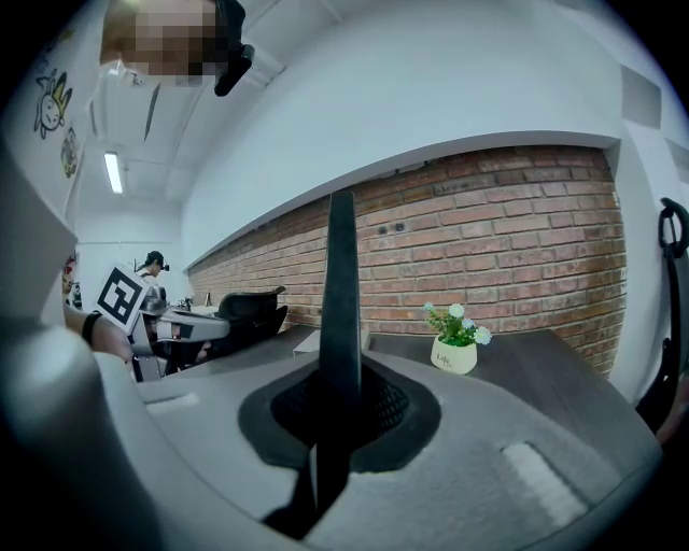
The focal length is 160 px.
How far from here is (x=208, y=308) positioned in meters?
1.618

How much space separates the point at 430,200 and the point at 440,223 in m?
0.094

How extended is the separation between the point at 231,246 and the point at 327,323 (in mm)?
1647

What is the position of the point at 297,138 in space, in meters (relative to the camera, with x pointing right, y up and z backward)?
(-0.231, 0.659, -0.676)

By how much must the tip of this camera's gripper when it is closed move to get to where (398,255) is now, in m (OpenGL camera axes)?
(0.221, 0.106, -0.509)

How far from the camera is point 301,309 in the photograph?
899 mm

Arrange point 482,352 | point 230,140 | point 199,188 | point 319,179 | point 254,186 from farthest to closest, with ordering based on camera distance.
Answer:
1. point 199,188
2. point 230,140
3. point 254,186
4. point 319,179
5. point 482,352

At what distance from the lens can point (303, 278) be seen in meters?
0.878

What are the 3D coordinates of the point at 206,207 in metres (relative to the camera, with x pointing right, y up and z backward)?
(-1.586, 0.715, -1.487)

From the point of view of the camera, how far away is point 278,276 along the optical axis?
992 mm

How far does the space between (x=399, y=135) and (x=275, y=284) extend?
1.018 m

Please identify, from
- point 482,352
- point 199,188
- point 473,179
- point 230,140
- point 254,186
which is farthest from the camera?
point 199,188

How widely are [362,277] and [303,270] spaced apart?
1.150 feet

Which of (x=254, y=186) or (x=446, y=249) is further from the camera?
(x=254, y=186)

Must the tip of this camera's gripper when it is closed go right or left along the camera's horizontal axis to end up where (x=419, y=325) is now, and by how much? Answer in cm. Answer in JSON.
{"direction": "right", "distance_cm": 30.2}

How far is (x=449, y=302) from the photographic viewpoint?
526 millimetres

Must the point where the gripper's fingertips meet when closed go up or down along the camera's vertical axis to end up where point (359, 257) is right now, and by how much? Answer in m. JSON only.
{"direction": "up", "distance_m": 0.102}

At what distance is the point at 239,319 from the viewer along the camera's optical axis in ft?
1.958

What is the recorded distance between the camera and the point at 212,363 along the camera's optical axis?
471 mm

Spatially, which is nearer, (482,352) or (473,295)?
(482,352)

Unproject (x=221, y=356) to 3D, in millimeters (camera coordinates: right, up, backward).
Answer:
(-500, -359, -527)

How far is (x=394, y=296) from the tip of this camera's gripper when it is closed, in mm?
569

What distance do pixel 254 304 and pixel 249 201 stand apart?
0.691 meters

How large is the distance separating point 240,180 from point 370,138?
1007 mm

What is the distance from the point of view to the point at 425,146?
41.2 centimetres

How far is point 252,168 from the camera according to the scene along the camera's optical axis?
902 mm

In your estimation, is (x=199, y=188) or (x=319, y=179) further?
(x=199, y=188)
